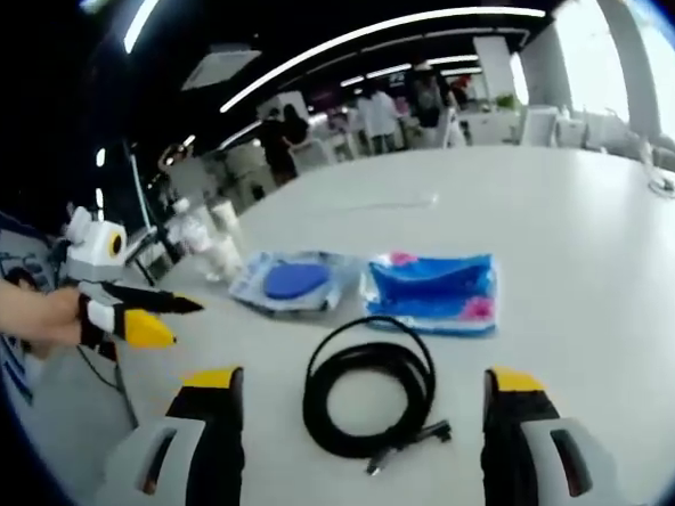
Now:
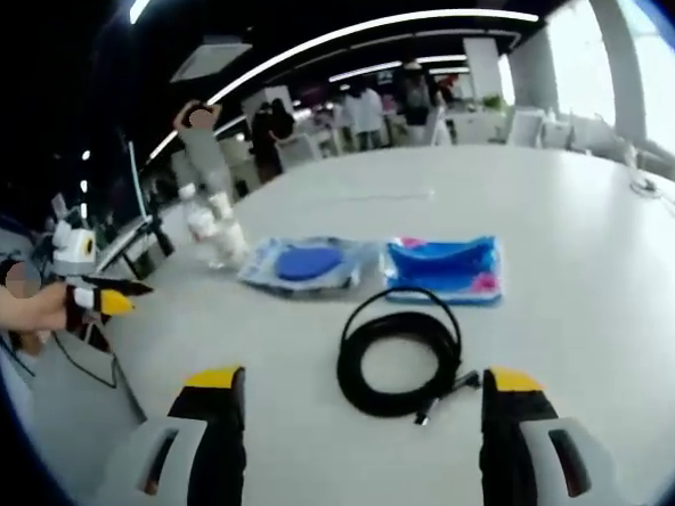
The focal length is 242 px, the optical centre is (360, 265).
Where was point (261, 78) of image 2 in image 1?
[273, 84]
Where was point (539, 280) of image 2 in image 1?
[545, 305]
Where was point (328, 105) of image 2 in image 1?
[343, 109]
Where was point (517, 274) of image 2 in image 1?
[519, 296]
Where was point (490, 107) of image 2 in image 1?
[504, 107]
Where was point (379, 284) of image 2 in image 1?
[358, 309]
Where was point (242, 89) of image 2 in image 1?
[255, 95]
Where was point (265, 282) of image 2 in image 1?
[251, 299]
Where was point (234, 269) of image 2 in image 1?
[227, 283]
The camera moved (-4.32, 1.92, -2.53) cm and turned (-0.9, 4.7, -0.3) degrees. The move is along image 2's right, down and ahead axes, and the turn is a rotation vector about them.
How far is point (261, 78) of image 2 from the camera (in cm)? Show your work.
Same point in image 1: (273, 84)
Lens distortion: too large to triangulate
Depth by eye ≈ 328.7 cm
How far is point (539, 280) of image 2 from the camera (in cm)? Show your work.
Same point in image 1: (545, 305)
Lens distortion: too large to triangulate
Depth by eye ≈ 22.7 cm
